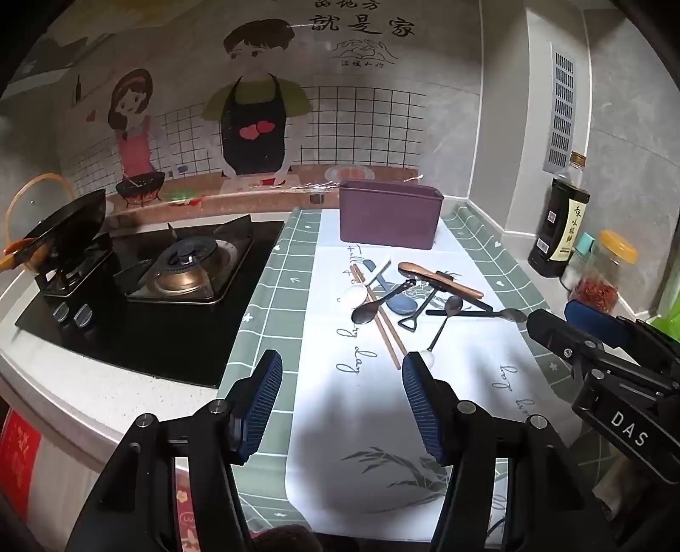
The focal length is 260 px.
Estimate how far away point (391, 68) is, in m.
0.422
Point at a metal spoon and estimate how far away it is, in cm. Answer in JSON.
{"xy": [454, 303], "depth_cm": 34.0}
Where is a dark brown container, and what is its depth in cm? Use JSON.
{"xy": [378, 213], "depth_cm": 45.1}
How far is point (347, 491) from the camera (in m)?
0.161
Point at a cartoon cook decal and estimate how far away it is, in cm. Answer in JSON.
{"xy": [253, 108], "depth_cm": 47.7}
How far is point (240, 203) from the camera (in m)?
0.612
